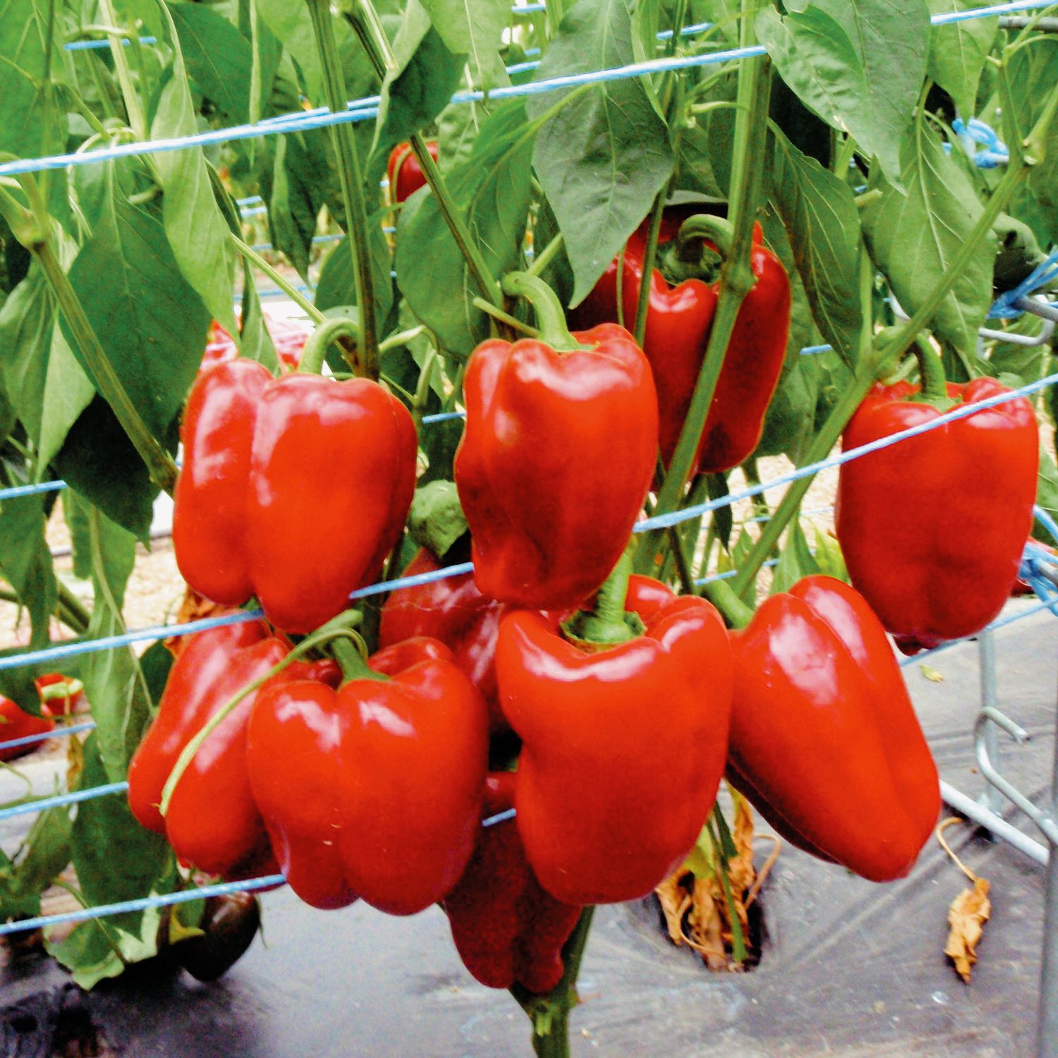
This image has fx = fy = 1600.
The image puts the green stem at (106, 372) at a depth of 63 cm.
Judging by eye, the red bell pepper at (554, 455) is 61 cm from the camera.
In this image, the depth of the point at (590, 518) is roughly 62 cm.
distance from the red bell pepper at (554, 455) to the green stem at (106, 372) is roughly 18 cm
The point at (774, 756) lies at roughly 68 cm from the camera.
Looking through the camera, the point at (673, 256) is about 71 cm away.
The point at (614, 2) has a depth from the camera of 60 cm.
